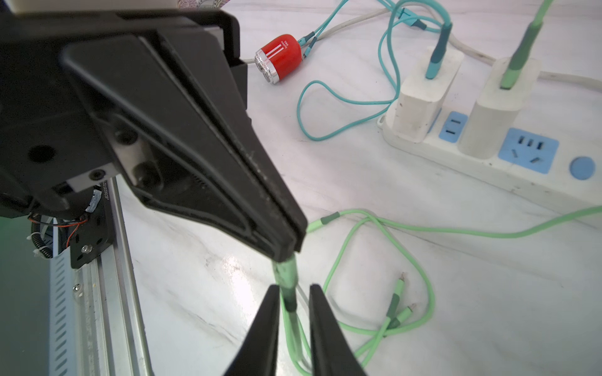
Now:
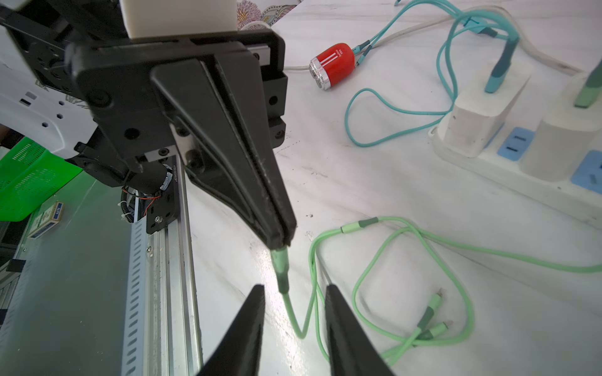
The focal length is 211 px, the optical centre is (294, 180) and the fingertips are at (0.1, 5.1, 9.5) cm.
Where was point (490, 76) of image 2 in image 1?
[429, 62]
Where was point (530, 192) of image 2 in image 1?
[467, 170]
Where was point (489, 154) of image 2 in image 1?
[432, 138]
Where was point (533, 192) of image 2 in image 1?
[470, 170]
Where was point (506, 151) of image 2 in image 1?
[445, 134]
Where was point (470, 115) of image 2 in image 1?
[415, 102]
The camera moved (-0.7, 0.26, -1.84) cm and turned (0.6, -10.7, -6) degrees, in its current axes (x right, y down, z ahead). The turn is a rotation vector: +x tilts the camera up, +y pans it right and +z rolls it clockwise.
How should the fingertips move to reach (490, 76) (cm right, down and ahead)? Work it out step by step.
In image 1: (429, 62)
Lens distortion: small
Without the rotation = (429, 62) rotated by (-0.6, 10.7, 6) degrees = (506, 65)
Parallax in x = 506 − 490 = 16 px
Pixels from centre = 506 − 294 = 212 px
Depth = (focal length × move right − pixels from centre × move ahead) ÷ parallax = (211 × (-0.7) − 212 × (-1.84)) ÷ 16 = (-147.7 − (-390.08)) ÷ 16 = 242.38 ÷ 16 = 15.1 cm
Right of the camera ≈ 14.1 cm
Down from the camera ≈ -6.9 cm
Offset = (right, down, depth) − fingertips = (14.1, -6.9, 15.1) − (0.1, 5.1, 9.5) = (14.0, -12.0, 5.6) cm
Is that point where the fingertips would close? no
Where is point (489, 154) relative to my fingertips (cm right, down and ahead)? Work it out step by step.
In image 1: (432, 138)
Lens distortion: small
Without the rotation = (432, 138) rotated by (-0.6, 10.7, 6) degrees = (501, 153)
Parallax in x = 501 − 489 = 12 px
Pixels from centre = 501 − 294 = 207 px
Depth = (focal length × move right − pixels from centre × move ahead) ÷ parallax = (211 × (-0.7) − 207 × (-1.84)) ÷ 12 = (-147.7 − (-380.88)) ÷ 12 = 233.18 ÷ 12 = 19.4 cm
Right of the camera ≈ 18.0 cm
Down from the camera ≈ -2.2 cm
Offset = (right, down, depth) − fingertips = (18.0, -2.2, 19.4) − (0.1, 5.1, 9.5) = (17.9, -7.3, 9.9) cm
Is that point where the fingertips would close? no
